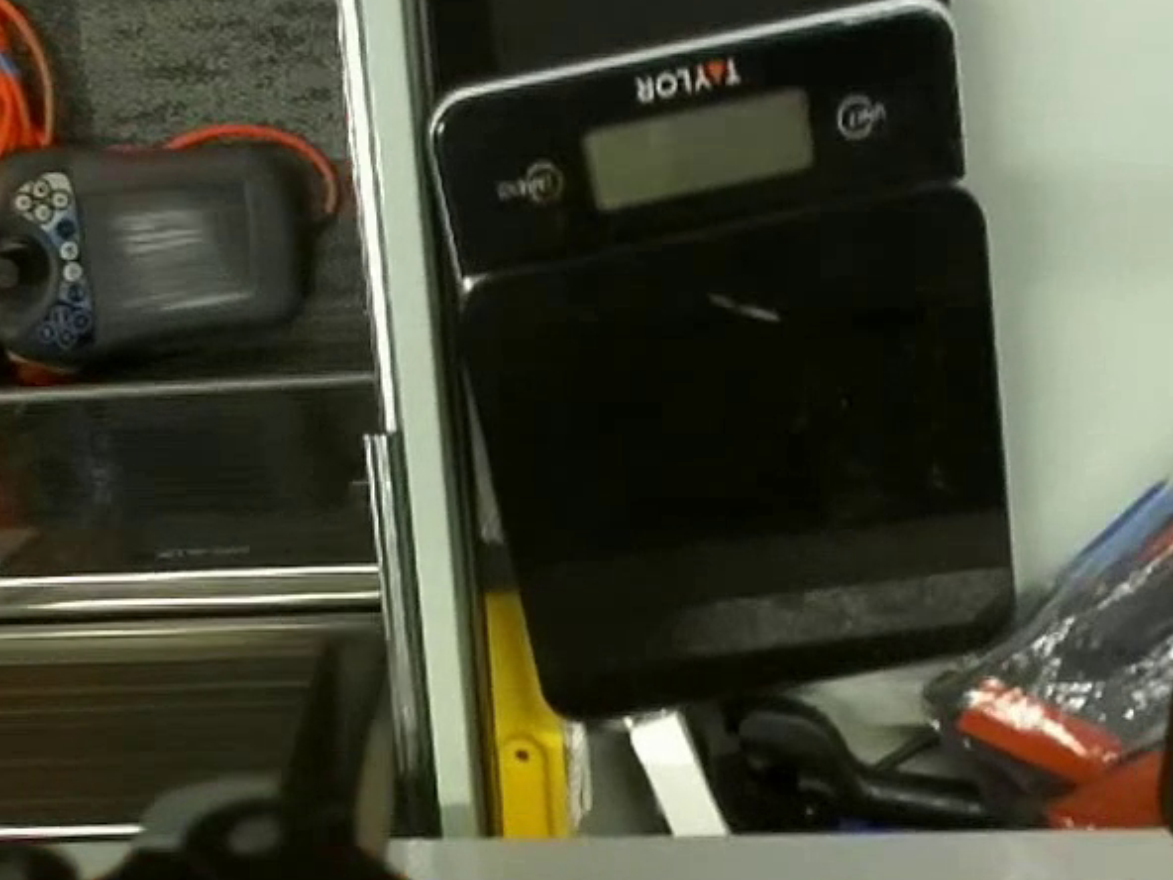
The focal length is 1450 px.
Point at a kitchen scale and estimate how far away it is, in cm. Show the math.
Pixel: (718, 230)
Edges: (675, 43), (804, 681)
Size in pixels = √((804 - 675)² + (681 - 43)²) = 651 px
Real size ≈ 19.8 cm
Distance from the camera = focal length × real size / size in pixels = 1450 × 19.8 / 651 = 44.1 cm
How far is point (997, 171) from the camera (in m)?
0.437
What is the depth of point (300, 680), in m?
0.553
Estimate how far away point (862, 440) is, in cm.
42.7
